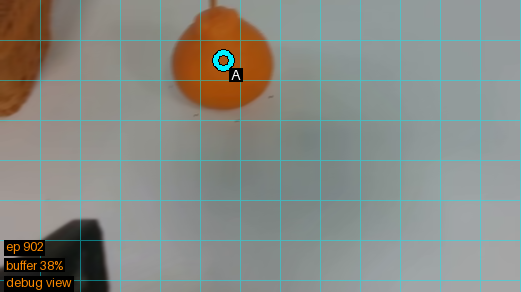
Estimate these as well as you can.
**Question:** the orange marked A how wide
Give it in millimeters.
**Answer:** 92 mm

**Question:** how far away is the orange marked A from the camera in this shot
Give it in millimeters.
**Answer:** 431 mm

